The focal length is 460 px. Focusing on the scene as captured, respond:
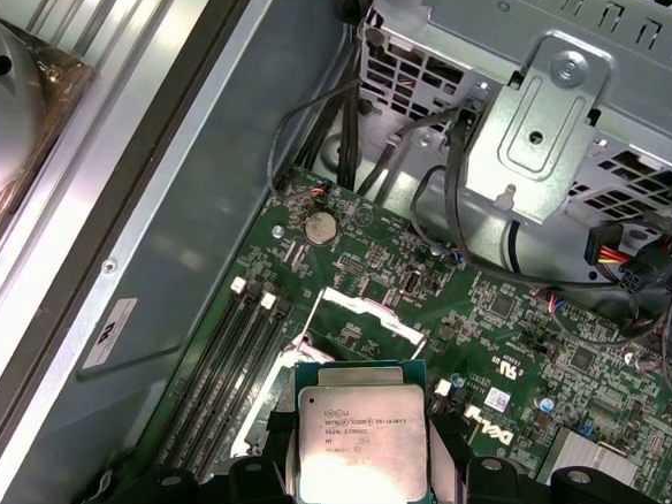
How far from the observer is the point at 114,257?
14.3 centimetres

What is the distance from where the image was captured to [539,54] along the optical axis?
212mm

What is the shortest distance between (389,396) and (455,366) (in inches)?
5.77

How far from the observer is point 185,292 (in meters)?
0.240

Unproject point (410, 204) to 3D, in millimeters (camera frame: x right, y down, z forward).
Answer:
(49, -32, 304)

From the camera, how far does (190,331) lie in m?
0.282

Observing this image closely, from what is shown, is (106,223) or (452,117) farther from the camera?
(452,117)

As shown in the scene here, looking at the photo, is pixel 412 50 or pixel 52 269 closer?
pixel 412 50

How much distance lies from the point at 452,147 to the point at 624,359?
0.179m

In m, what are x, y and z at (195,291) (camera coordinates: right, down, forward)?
(-0.079, 0.022, 0.254)

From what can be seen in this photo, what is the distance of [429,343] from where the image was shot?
0.931 feet

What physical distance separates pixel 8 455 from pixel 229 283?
0.158m

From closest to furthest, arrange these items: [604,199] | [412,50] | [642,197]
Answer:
[412,50] → [642,197] → [604,199]

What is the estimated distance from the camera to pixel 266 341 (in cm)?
28.4

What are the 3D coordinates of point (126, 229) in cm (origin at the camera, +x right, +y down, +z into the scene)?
(-6.7, -0.7, 14.4)

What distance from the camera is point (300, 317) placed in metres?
0.287

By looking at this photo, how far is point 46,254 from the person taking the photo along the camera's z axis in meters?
0.316

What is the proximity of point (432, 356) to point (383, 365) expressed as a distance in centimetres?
13.2

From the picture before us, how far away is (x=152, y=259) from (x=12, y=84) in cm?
21.3

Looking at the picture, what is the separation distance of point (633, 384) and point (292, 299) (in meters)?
0.217

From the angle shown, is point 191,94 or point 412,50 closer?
point 191,94

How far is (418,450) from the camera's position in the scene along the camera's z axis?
147mm

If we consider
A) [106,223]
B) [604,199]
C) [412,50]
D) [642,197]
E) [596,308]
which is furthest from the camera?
[596,308]
